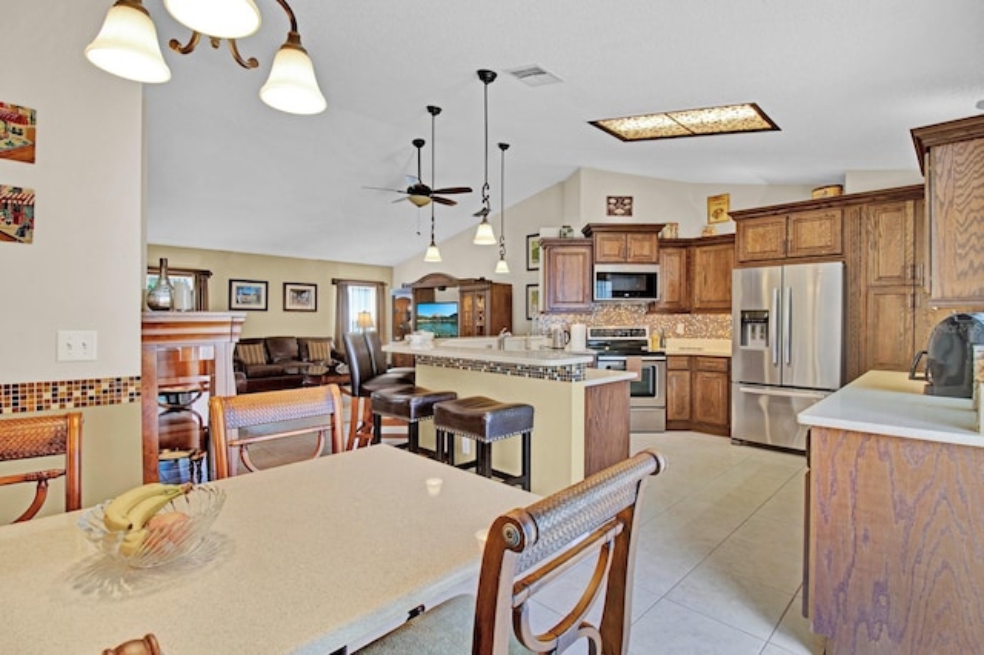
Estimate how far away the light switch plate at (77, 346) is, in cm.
192.0
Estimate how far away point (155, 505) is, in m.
0.949
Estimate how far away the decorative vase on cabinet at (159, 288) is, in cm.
264.5
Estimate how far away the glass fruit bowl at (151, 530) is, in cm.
91.9
